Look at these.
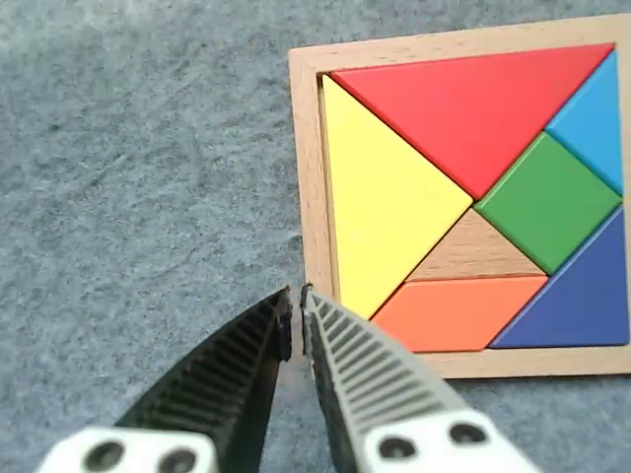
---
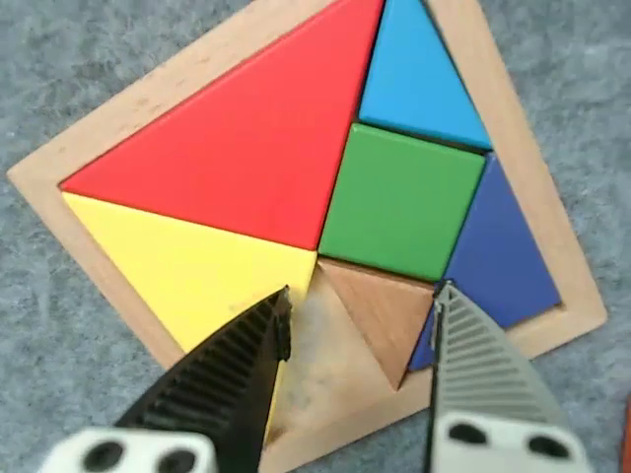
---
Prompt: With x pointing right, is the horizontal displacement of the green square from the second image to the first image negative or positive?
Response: positive

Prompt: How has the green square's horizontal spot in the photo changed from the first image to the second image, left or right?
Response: left

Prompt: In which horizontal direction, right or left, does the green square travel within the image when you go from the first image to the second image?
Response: left

